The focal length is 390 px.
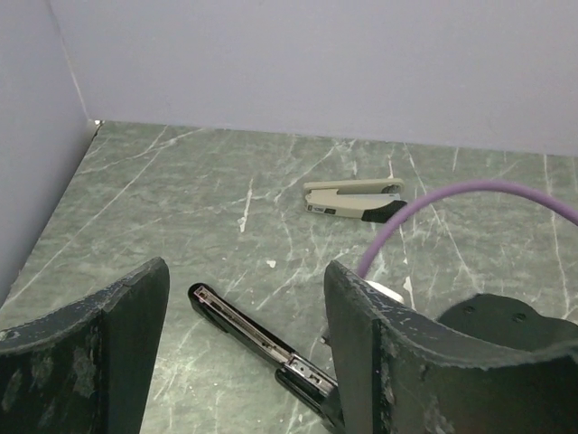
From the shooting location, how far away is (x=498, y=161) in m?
0.679

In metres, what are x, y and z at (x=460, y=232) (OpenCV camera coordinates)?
(0.243, 0.023, 0.574)

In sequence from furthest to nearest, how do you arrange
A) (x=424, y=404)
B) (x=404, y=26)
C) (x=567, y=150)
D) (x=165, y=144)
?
(x=567, y=150), (x=165, y=144), (x=404, y=26), (x=424, y=404)

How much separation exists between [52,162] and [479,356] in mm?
662

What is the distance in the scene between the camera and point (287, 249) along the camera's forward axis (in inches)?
20.95

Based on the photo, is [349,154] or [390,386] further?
[349,154]

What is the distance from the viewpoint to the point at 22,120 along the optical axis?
50.1cm

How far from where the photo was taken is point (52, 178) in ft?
1.898

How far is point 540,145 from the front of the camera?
0.691 m

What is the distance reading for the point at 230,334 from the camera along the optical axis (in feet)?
1.473

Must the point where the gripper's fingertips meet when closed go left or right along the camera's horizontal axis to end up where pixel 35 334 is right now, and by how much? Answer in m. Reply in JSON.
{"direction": "left", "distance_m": 0.033}

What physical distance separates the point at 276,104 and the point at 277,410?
1.523 ft

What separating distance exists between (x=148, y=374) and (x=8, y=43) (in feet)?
1.762

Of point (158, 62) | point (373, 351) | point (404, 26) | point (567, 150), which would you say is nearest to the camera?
point (373, 351)

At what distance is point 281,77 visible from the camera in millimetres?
617

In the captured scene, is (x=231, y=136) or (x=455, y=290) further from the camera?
(x=231, y=136)

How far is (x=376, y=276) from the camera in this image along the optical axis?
1.691 feet

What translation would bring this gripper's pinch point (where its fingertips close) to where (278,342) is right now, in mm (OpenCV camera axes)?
(5, 117, 274)

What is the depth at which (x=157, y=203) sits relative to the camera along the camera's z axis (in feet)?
1.858

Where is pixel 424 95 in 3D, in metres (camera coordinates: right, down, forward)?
(0.213, -0.192, 0.631)

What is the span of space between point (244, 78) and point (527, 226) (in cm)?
48.2

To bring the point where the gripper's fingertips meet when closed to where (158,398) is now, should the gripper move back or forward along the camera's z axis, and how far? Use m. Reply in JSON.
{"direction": "forward", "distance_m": 0.251}

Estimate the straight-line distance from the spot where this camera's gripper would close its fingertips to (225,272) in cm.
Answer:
36.3

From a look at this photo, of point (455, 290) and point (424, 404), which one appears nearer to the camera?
point (424, 404)

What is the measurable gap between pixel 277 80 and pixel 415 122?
0.793 feet

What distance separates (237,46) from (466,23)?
32.2cm

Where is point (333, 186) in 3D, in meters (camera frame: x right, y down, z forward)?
(0.064, -0.044, 0.573)
